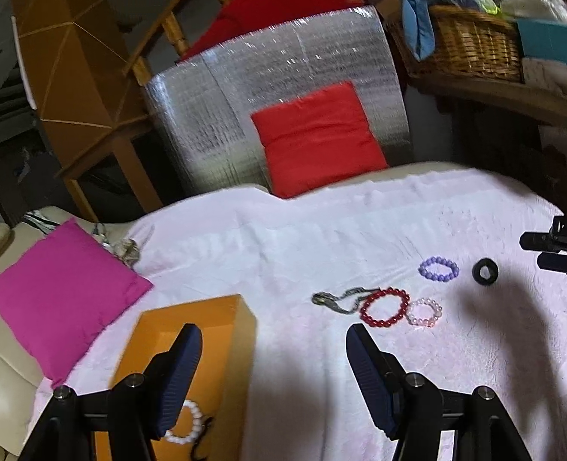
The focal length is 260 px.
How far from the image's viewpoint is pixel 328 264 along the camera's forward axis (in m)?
0.440

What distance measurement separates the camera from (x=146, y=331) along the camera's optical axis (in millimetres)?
384

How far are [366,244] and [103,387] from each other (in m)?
0.563

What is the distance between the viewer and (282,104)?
93.8cm

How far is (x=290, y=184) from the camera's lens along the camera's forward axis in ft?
2.819

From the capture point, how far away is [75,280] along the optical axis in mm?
495

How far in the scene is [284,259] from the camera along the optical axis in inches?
19.60

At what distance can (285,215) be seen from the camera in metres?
0.660

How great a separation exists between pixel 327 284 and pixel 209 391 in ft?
0.773

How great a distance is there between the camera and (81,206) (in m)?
0.942

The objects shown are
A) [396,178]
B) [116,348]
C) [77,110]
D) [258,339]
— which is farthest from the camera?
[77,110]

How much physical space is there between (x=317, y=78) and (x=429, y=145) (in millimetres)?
551

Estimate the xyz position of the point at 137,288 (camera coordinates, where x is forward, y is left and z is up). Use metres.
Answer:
(0.579, 0.369, -0.139)

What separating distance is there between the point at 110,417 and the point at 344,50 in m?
1.113

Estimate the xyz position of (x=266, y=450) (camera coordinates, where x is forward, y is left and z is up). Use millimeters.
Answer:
(208, 16, -233)

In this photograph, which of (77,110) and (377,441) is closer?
(377,441)

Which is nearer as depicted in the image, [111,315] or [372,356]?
[372,356]

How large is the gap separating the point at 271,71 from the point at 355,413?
1.059m

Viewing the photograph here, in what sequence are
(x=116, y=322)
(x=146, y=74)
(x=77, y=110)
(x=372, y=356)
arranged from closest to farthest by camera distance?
(x=372, y=356), (x=116, y=322), (x=77, y=110), (x=146, y=74)

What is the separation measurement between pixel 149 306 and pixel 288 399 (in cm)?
40.9

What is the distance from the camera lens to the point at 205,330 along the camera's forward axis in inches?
15.34

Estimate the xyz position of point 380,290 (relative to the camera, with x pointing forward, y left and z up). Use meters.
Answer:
(0.348, -0.137, -0.082)
